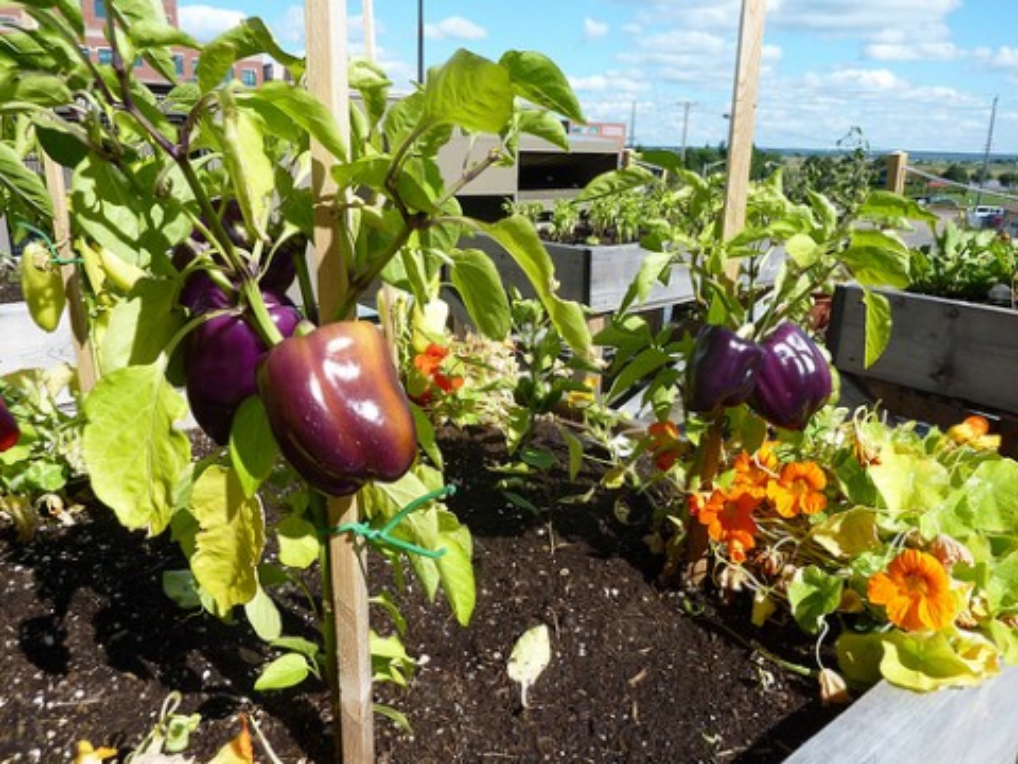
The large green leaf at [136, 444] closer than the purple bell pepper at [790, 378]? Yes or no? yes
From where the camera is, is the ripening pepper at [338, 408] the more distant one compared to the spot at [639, 342]? Yes or no? no
which one is more distant the spot at [480, 293] or the spot at [675, 582]
Reply in plain English. The spot at [675, 582] is further.
Is the separation between the spot at [30, 644] and the camera under 100 inches? Yes or no? yes
